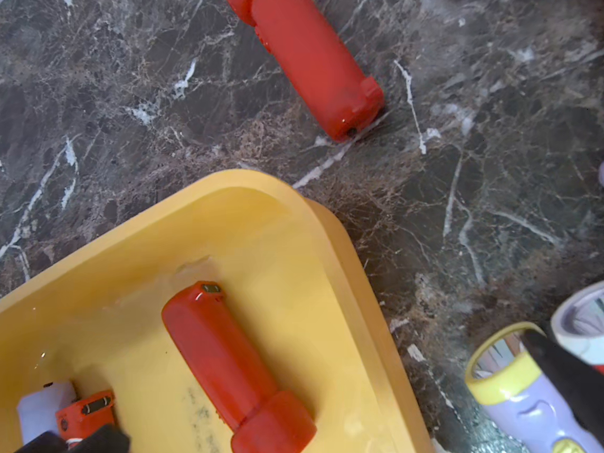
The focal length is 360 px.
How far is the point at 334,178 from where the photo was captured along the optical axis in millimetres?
221

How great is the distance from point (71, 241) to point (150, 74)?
0.439ft

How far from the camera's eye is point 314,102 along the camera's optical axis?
195 millimetres

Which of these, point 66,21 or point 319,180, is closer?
point 319,180

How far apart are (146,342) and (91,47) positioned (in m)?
0.208

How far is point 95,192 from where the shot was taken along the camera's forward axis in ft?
0.940

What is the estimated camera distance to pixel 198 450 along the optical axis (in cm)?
26.0

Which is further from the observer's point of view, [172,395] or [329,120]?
[172,395]

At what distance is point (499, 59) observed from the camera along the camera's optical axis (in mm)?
193

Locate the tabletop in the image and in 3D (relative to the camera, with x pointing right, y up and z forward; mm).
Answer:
[430,149], at (78, 43, 203)

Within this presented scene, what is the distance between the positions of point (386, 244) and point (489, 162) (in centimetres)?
7.5

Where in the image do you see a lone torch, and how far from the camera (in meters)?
(298, 27), 0.195 meters

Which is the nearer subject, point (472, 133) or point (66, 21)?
point (472, 133)

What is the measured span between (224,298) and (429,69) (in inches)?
7.38

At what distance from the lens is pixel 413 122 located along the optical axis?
0.207m

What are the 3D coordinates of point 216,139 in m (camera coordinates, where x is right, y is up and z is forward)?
(-0.056, 0.056, 0.251)

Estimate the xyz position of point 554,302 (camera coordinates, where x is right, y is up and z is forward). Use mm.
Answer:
(139, -39, 177)

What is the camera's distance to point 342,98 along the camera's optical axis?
18.6 centimetres

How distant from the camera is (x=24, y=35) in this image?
1.018 feet
